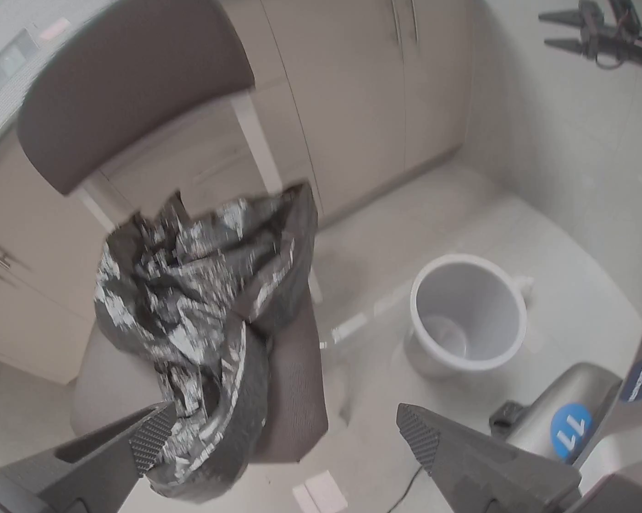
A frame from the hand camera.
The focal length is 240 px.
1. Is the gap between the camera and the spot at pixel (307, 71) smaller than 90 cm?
yes
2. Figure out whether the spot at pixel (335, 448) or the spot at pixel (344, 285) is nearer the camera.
the spot at pixel (335, 448)
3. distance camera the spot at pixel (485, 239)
79.5 cm
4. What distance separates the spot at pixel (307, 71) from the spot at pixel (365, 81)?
17.9 cm
